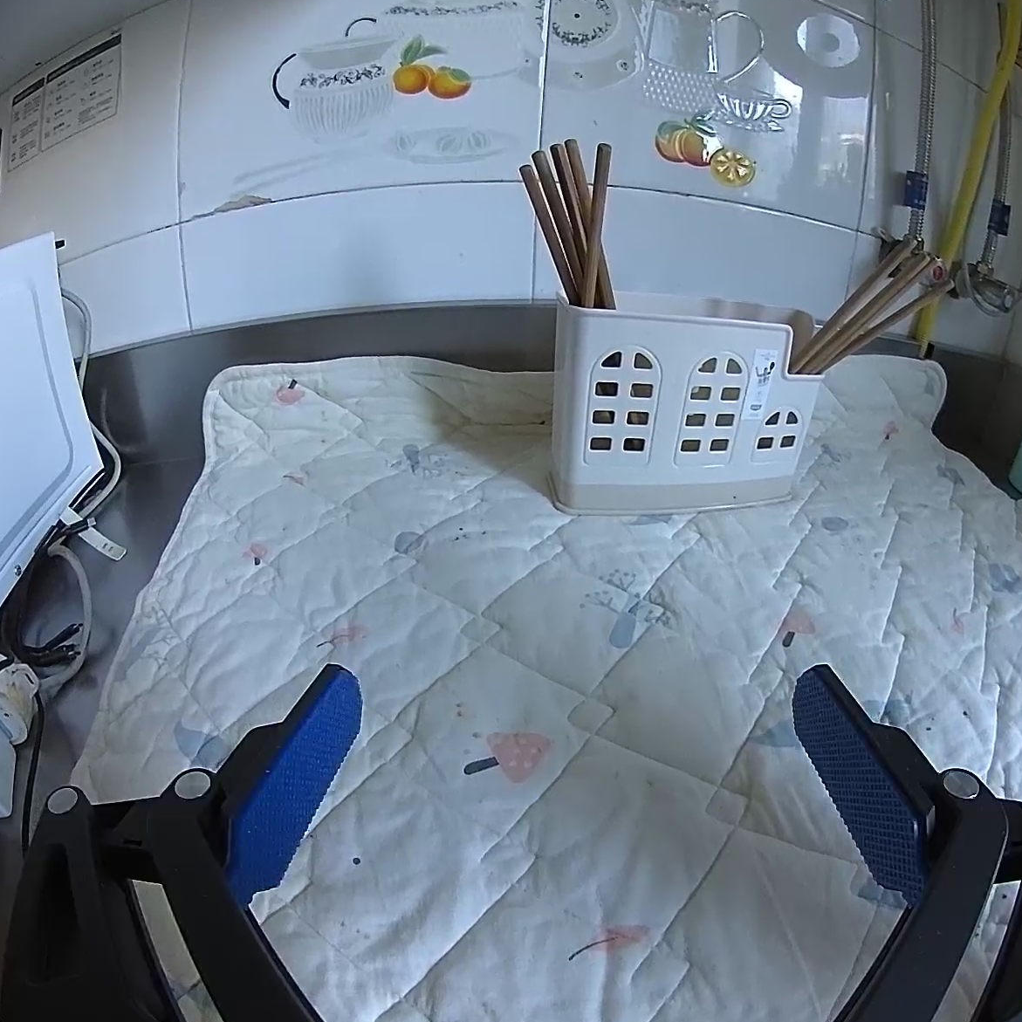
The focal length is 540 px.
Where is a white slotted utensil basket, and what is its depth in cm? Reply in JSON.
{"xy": [675, 400], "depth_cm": 33.6}
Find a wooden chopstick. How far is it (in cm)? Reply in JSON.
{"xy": [530, 179], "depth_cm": 23.9}
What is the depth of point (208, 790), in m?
0.060
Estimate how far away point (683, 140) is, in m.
0.383
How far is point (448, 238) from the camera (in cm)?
40.4
